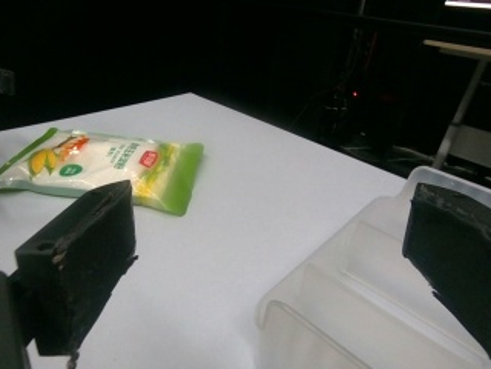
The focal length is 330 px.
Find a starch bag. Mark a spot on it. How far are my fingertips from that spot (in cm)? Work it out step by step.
Where the fingertips would meet: pixel (262, 203), depth ≈ 11.2 cm
Starch bag: pixel (74, 160), depth ≈ 40.4 cm
Forward = object depth - fingertip depth = 40.4 - 11.2 = 29.2 cm
Right of the fingertips ≈ -20.4 cm
Down from the fingertips ≈ -3.5 cm
Distance = sqrt(forward^2 + right^2 + down^2) = sqrt(29.2^2 + (-20.4)^2 + (-3.5)^2) = 35.8 cm
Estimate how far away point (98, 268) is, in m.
0.07
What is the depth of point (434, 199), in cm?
8.2
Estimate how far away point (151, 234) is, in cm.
34.2
